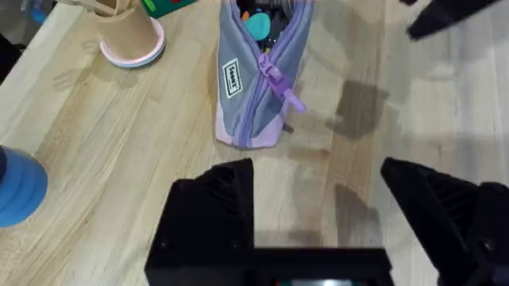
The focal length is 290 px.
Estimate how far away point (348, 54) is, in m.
0.378
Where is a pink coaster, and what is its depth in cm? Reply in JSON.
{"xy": [161, 35], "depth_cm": 36.8}
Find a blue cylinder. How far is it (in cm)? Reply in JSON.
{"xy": [17, 188], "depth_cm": 27.0}
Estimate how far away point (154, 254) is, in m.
0.141
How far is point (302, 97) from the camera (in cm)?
35.2
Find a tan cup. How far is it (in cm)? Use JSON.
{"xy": [128, 28], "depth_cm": 31.7}
